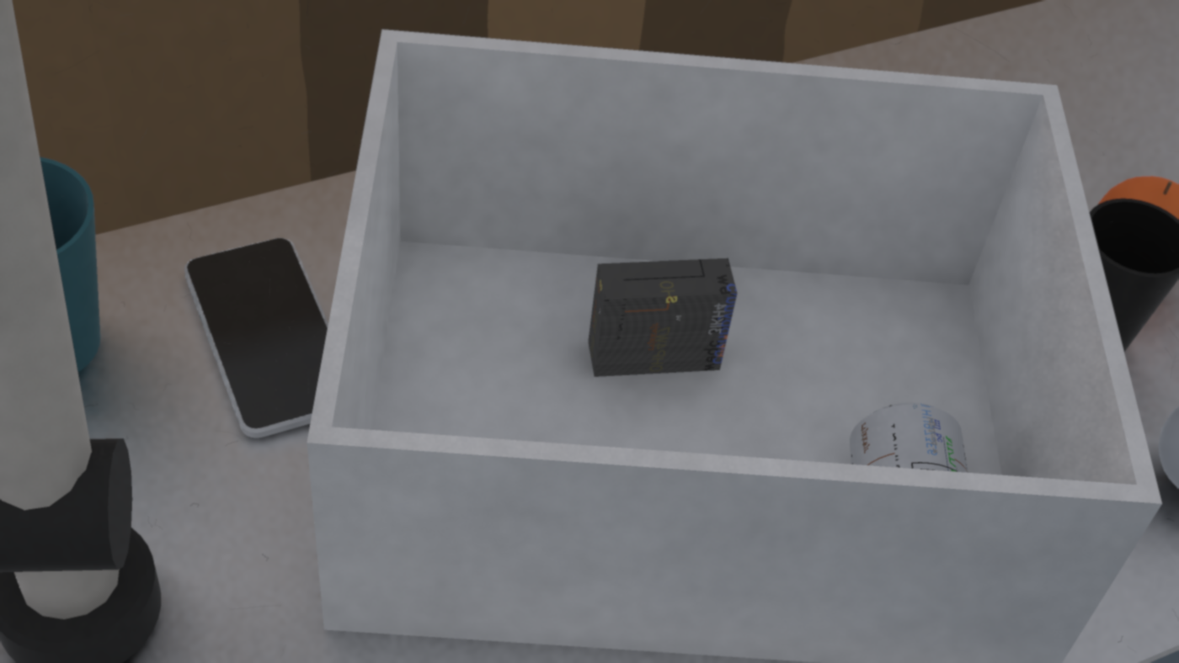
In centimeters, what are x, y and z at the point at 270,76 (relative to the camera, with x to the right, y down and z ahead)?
(-28.2, -22.5, 139.6)

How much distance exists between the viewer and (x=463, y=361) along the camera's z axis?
978 mm

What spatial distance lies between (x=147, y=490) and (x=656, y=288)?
0.316 m

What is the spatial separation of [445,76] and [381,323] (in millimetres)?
153

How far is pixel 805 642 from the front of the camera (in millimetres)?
848

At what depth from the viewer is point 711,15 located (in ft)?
5.177

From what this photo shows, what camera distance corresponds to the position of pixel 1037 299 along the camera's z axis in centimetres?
91.2

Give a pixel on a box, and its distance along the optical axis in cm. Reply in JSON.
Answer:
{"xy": [661, 316], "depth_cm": 94.2}

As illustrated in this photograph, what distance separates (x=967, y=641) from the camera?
842 mm

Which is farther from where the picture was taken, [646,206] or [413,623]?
[646,206]

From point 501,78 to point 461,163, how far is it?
75 millimetres

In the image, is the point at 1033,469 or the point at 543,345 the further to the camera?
the point at 543,345

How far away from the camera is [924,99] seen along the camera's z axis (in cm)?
93.5

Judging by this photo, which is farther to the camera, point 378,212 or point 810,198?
point 810,198

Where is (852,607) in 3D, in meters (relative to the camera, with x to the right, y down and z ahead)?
(0.137, 0.144, 0.820)

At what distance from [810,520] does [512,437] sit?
24.0 centimetres

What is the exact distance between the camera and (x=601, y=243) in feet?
3.399

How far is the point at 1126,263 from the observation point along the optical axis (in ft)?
3.340
